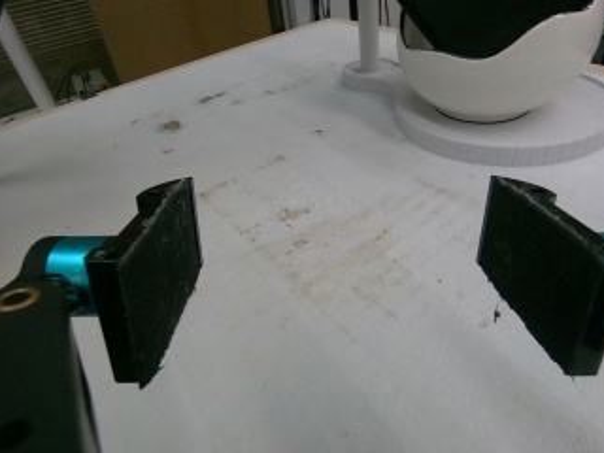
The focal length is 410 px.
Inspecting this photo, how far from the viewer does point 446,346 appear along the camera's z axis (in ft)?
0.587

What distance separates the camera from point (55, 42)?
81.04 inches

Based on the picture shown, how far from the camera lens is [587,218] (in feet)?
0.747

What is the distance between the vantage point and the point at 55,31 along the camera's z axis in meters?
2.039

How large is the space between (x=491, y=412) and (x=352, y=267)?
97 millimetres

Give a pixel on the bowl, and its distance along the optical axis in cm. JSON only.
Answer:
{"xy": [501, 72], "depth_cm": 25.5}

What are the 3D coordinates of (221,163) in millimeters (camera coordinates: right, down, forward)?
(-66, -52, 340)

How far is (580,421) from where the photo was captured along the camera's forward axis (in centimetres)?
14.7

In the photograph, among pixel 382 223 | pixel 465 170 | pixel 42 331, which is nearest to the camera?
pixel 42 331

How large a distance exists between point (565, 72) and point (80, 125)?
1.493 feet

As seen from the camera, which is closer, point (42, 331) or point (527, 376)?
point (42, 331)

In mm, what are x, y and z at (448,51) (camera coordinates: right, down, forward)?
(98, -117, 271)

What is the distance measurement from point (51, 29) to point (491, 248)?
8.253 ft

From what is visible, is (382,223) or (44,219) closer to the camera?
(382,223)

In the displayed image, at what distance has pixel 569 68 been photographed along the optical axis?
25.9cm

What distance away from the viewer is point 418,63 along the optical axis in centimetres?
28.8

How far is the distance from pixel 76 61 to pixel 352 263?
2.414 meters

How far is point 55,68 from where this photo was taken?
210.7cm
